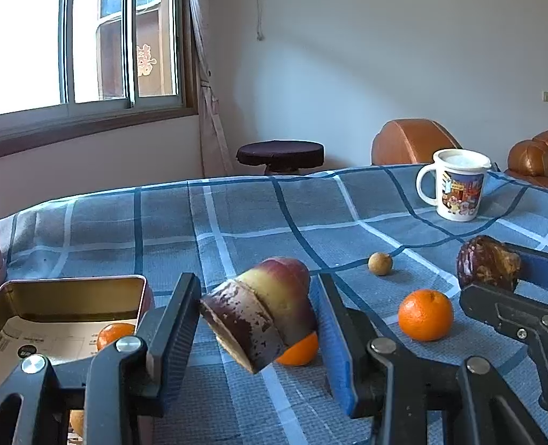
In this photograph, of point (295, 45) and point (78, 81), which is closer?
point (78, 81)

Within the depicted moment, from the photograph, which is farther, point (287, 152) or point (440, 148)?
point (287, 152)

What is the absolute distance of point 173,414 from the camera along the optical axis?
18.0cm

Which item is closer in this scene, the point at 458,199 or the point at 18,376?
the point at 18,376

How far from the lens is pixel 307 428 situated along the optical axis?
0.172m

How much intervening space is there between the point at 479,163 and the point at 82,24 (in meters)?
1.773

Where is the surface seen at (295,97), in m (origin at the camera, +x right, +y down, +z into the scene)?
(0.184, -1.000, 2.517)

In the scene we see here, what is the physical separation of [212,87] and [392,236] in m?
2.302

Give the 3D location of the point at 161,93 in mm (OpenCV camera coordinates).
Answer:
(-801, -915, 2129)

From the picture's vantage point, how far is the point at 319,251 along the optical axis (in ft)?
1.320

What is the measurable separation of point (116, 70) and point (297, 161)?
4.286 feet

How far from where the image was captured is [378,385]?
0.235 feet

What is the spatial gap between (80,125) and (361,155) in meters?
2.069

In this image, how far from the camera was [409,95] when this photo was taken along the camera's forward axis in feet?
7.574

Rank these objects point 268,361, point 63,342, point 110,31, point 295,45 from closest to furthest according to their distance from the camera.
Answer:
point 268,361 < point 63,342 < point 110,31 < point 295,45

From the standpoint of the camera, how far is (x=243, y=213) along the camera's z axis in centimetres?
45.9

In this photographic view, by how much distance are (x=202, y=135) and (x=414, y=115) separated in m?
1.703

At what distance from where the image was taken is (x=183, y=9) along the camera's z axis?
6.657ft

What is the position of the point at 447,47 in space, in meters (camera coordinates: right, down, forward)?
(1.412, -1.348, 2.080)

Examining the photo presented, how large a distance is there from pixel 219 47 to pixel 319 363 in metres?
2.771

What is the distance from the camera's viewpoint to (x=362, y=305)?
293 mm

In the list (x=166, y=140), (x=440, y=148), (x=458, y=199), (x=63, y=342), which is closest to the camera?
(x=63, y=342)

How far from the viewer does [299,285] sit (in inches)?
4.28
